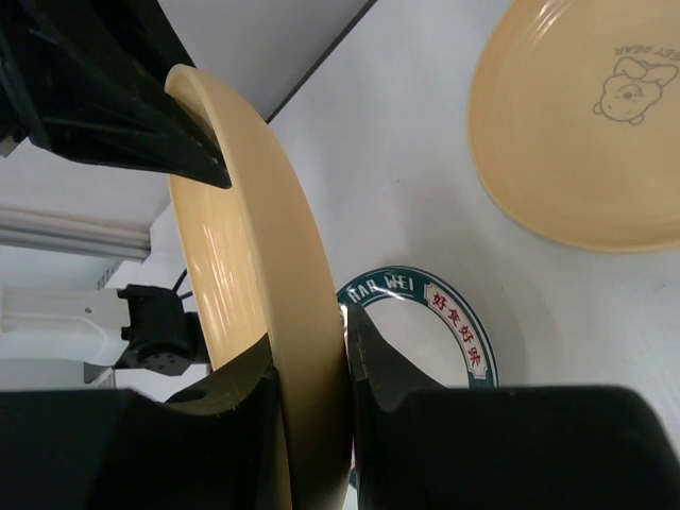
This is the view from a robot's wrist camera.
**Question:** which one is more distant the spot at pixel x=270, y=242 or the teal-rimmed plate near x=446, y=313
**Answer:** teal-rimmed plate near x=446, y=313

**Question:** distance camera the spot at pixel x=594, y=468
(Unit: centimetres) Just the number.
**Answer:** 3.0

**Question:** Compare the depth of the spot at pixel x=446, y=112 and the spot at pixel x=521, y=341. Which is farther?
**Answer:** spot at pixel x=446, y=112

